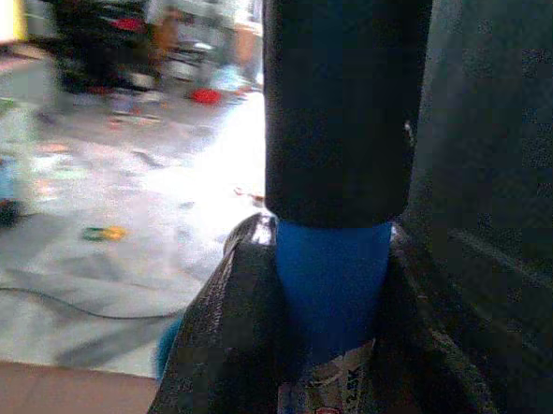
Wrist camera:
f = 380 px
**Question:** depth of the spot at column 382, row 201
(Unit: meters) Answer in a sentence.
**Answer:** Seen from the camera, the spot at column 382, row 201 lies at a depth of 0.060 m.

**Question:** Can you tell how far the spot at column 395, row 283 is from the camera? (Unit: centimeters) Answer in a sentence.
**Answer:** The camera sees the spot at column 395, row 283 at a depth of 6.8 cm.

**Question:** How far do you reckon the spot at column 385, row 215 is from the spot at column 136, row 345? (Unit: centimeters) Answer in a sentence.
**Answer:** The actual distance between the spot at column 385, row 215 and the spot at column 136, row 345 is close to 110.3 cm.

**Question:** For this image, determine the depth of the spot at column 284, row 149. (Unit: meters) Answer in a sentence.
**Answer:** The spot at column 284, row 149 is at a depth of 0.060 m.

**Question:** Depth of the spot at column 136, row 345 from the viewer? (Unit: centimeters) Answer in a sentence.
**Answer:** Looking through the camera, the spot at column 136, row 345 is about 102.3 cm away.

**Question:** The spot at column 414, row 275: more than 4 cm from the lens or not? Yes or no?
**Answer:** Yes

